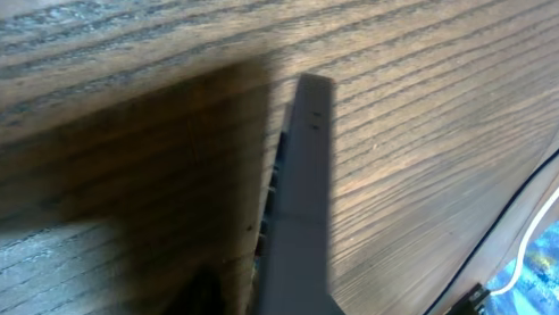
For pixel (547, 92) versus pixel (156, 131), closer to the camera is pixel (156, 131).
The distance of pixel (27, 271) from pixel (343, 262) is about 15 cm.
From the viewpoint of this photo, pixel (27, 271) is 8 cm away.
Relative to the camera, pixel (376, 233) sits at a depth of 20 cm.
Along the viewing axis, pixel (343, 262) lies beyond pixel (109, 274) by 10 cm.
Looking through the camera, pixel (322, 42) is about 10 cm away.
